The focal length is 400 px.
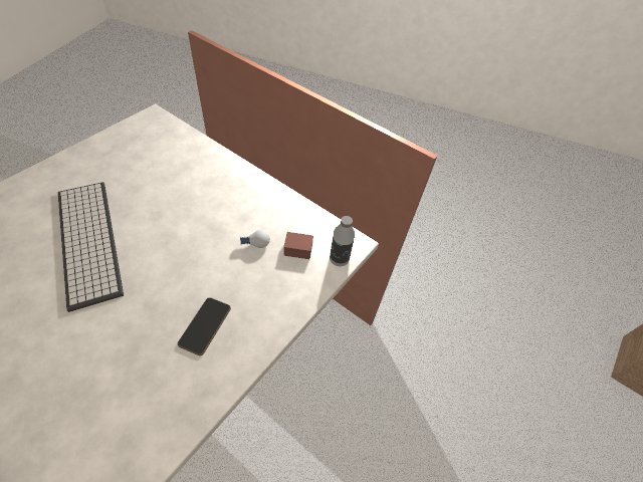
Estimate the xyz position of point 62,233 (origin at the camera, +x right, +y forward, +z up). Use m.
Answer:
(-0.726, 1.133, 0.021)

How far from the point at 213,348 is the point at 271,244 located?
345 millimetres

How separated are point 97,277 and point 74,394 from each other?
11.59 inches

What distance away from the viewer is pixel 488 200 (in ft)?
8.66

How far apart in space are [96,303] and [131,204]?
1.134 ft

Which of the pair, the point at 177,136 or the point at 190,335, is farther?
the point at 177,136

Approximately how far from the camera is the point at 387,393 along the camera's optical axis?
1.82 m

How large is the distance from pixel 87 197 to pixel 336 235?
76.8cm

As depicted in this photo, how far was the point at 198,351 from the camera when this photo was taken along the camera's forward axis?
96.0 cm

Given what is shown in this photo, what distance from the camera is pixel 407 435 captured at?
1.72 m

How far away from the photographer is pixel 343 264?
1147 millimetres

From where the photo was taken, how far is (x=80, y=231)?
113.8cm

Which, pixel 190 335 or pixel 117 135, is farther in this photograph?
pixel 117 135

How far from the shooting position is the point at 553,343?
2.04 m

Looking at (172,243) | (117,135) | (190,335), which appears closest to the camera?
(190,335)

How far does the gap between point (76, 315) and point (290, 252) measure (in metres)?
0.56

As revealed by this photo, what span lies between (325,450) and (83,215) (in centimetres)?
126.7

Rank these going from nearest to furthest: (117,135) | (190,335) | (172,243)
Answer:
(190,335), (172,243), (117,135)

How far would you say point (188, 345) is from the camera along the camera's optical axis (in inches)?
38.07

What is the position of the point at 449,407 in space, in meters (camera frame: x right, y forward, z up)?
(0.572, 1.804, -0.743)

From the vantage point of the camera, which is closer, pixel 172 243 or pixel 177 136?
pixel 172 243

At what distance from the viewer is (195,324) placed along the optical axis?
1.00 m

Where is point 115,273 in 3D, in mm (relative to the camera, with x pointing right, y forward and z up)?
(-545, 1065, -86)
